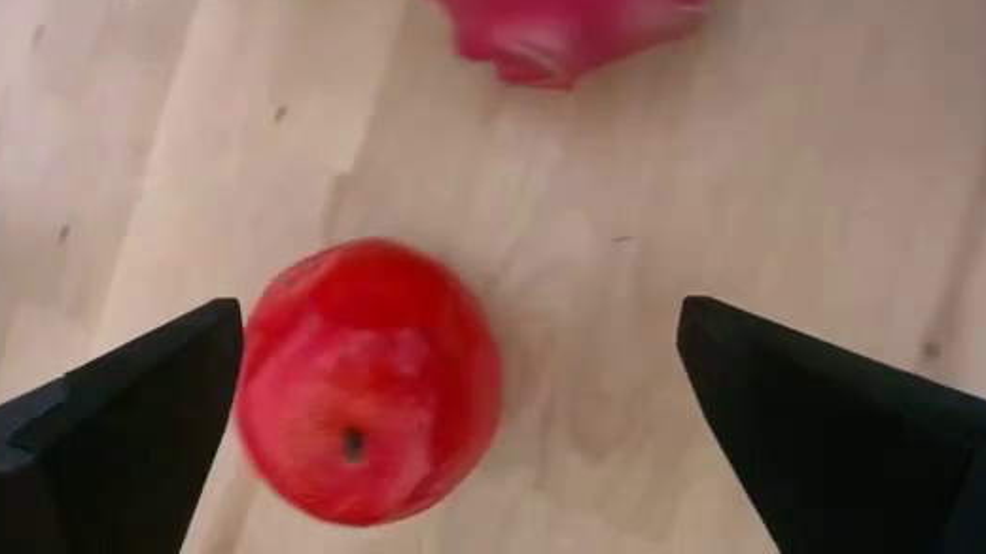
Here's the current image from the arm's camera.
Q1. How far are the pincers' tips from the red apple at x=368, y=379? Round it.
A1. 5 cm

